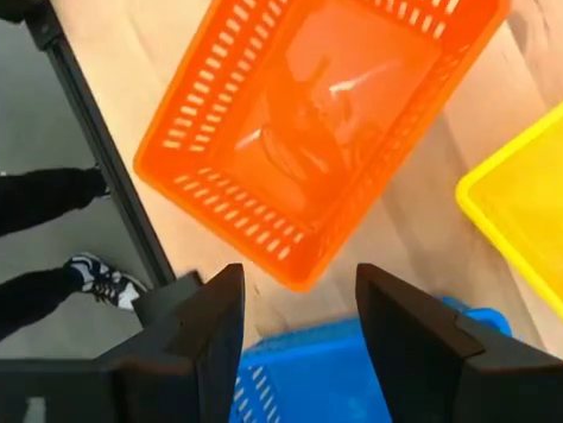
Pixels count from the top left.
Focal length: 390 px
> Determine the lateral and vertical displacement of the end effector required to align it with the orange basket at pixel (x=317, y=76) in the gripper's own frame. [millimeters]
18 millimeters to the right, 50 millimeters up
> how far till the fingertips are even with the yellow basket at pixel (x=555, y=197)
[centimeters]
9.1 centimeters
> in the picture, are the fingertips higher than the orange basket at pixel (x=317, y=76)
no
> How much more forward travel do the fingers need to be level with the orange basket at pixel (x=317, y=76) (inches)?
5.6 inches
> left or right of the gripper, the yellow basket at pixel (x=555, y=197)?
right
